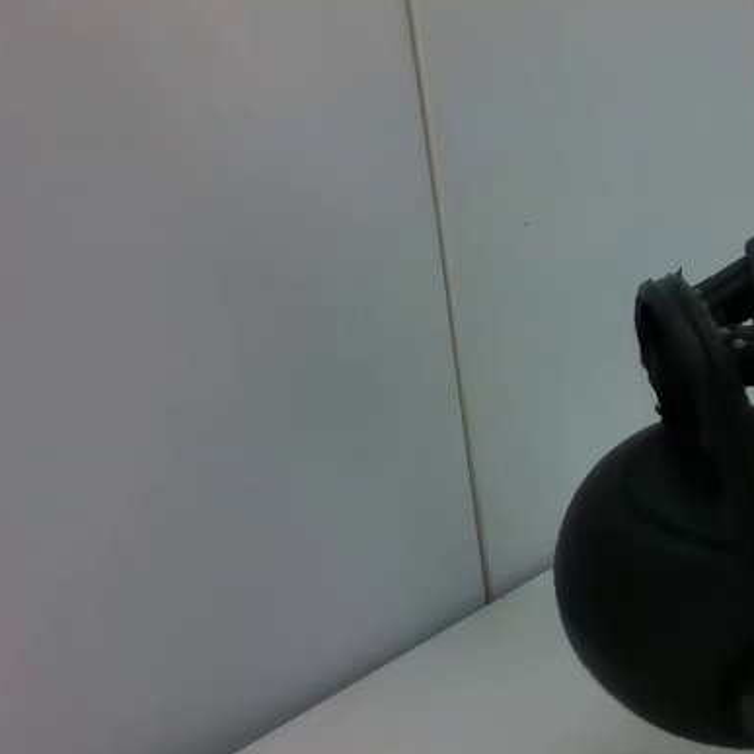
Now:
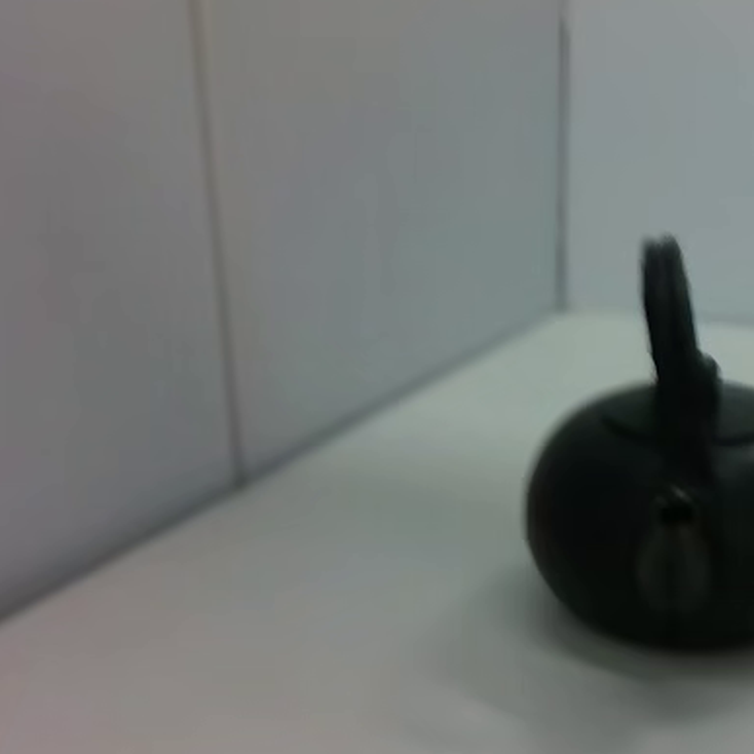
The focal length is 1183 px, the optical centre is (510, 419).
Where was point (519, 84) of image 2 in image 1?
[737, 217]
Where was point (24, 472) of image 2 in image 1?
[303, 583]
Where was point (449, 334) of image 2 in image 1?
hidden
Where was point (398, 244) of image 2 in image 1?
[626, 371]
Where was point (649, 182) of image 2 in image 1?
out of view
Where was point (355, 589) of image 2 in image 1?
[594, 686]
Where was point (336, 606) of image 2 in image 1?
[576, 701]
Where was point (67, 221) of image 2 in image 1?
[336, 363]
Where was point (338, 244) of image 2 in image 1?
[570, 373]
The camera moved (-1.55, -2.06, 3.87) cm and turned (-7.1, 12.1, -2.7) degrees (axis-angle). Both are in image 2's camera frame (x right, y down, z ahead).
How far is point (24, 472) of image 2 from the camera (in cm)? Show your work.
In image 1: (303, 583)
Lens distortion: small
Corrected for the turn = (303, 583) rotated by (7.1, -12.1, 2.7) degrees = (30, 424)
Parallax in y = 424 - 472 = -48 px
Pixels from centre = 424 - 419 = 5 px
Depth = (focal length * move down - pixels from centre * move ahead) / parallax = (1183 * (-2.06) - 5 * 3.87) / (-48) = (-2436.98 - 19.35) / (-48) = -2456.33 / (-48) = 51.2 cm
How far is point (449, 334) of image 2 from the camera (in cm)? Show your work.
In image 1: hidden, so can't triangulate
Estimated depth: about 80.6 cm
